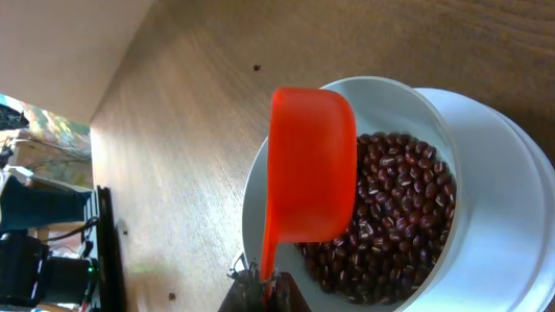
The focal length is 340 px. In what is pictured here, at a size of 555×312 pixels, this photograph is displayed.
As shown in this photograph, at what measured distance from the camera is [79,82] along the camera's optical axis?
848mm

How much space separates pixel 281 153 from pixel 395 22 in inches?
8.82

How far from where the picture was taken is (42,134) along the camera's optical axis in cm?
227.1

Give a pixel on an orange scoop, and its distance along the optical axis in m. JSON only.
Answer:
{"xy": [310, 166], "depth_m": 0.099}

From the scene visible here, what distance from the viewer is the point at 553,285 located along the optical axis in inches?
5.70

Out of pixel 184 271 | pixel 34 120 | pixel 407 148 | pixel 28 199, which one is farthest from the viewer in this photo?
pixel 34 120

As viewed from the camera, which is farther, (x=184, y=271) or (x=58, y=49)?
(x=58, y=49)

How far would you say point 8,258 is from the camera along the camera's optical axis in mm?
399

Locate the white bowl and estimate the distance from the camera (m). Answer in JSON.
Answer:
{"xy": [431, 110], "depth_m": 0.134}

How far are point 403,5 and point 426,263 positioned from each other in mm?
210

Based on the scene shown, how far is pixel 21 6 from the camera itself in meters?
0.72

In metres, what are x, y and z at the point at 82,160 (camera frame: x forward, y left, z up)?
(2.364, 1.381, -0.030)

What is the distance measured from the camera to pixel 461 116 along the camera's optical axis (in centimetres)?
17.2

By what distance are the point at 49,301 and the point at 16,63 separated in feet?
1.99

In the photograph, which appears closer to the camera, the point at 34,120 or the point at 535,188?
the point at 535,188

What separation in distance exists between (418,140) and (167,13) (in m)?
0.68

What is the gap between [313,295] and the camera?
175mm

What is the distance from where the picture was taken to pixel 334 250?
0.611 ft

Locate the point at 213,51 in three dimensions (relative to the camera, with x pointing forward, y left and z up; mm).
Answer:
(494, 93, 151)
